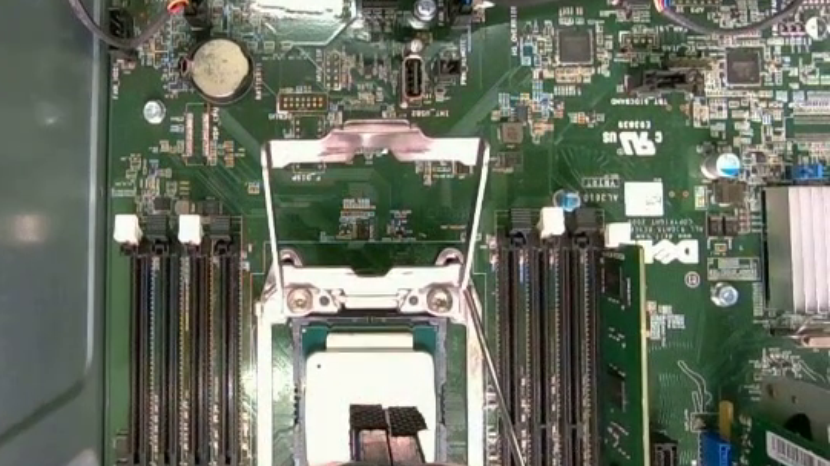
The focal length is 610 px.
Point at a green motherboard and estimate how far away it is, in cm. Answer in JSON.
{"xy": [603, 161], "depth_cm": 20.8}
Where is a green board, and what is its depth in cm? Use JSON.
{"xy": [539, 82], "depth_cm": 21.0}
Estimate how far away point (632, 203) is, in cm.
20.6
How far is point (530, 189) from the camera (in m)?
0.21
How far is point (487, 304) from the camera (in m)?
0.20
